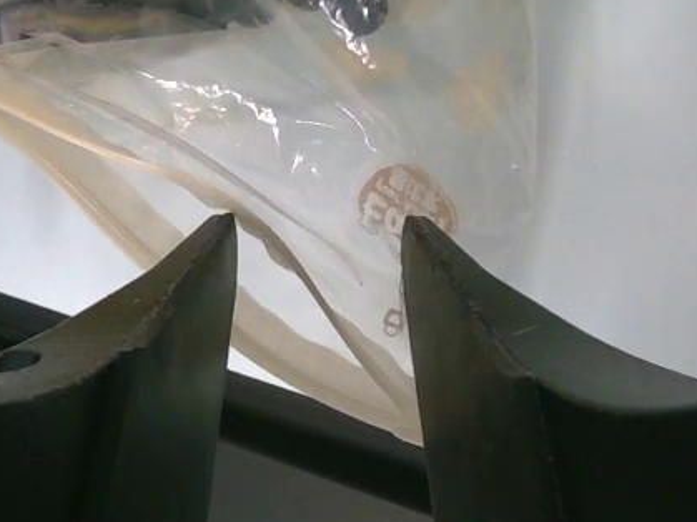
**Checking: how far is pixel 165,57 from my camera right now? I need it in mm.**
192 mm.

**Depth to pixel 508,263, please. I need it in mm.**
236 mm.

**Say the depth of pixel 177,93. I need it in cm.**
19.3 cm.

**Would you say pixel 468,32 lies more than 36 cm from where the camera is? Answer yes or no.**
No.

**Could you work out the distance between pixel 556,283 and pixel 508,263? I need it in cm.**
1.8 cm.

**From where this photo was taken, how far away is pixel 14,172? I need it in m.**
0.316 m.

